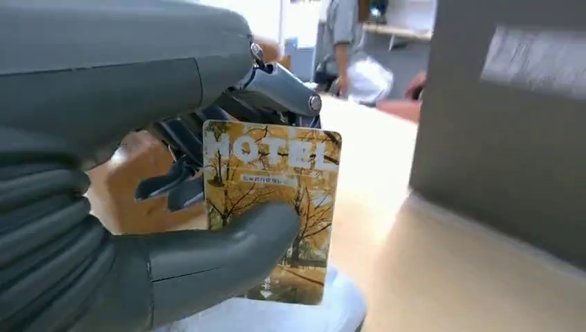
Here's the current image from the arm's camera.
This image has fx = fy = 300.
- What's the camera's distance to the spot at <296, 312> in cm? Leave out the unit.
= 16.8
